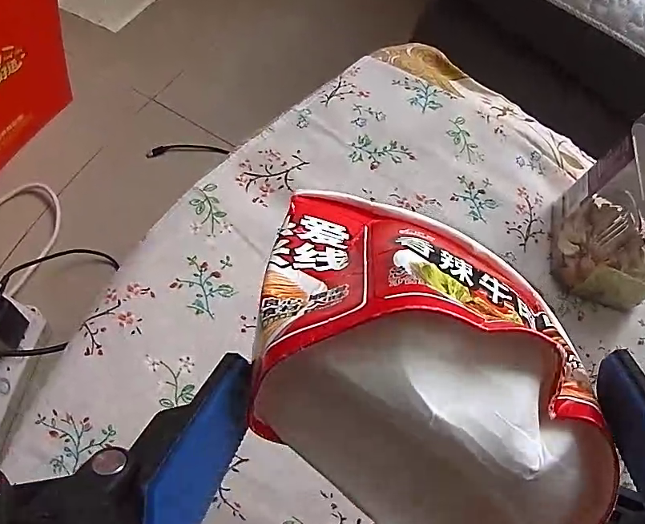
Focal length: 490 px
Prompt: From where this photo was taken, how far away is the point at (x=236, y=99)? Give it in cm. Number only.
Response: 71

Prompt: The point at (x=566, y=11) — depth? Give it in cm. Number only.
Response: 45

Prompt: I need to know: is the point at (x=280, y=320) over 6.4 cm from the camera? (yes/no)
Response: yes

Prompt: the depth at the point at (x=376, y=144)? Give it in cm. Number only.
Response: 38

